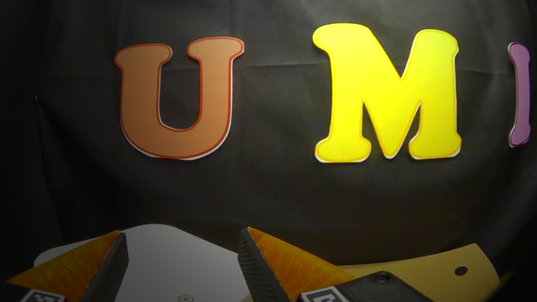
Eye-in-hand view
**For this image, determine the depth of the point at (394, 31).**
45.2 cm.

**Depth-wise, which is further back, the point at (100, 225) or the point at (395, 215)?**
The point at (100, 225).

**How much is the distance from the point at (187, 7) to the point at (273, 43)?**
22.0 cm.

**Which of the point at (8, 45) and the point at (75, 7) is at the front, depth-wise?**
The point at (8, 45).

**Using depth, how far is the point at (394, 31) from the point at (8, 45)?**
92.7 cm.

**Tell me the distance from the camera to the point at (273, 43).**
47.1 cm.

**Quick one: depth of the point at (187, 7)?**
48.0 cm.

